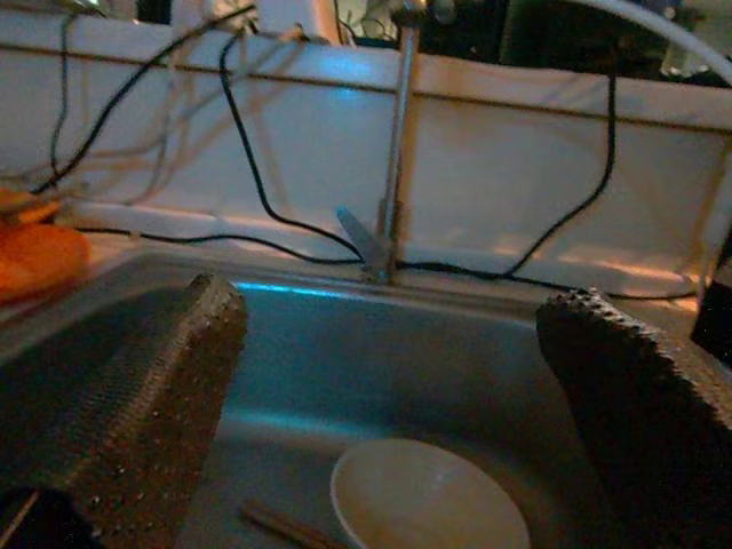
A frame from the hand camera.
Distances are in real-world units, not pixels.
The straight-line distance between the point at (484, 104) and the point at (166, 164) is 36 centimeters.
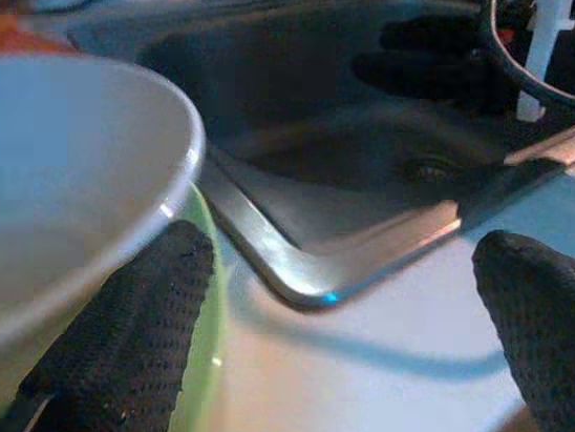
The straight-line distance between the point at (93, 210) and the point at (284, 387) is 10 centimeters.
